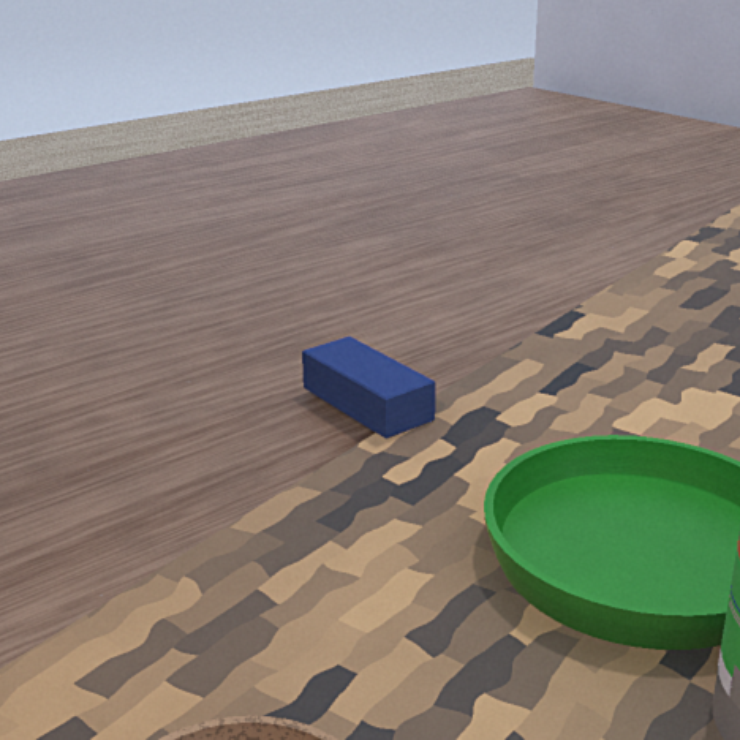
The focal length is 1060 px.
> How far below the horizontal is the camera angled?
Around 25°
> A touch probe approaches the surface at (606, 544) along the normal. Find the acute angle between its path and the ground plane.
Around 90°
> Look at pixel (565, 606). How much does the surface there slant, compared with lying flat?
Around 73°
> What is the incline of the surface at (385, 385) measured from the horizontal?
Around 1°
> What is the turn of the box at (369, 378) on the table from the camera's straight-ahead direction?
Around 37°
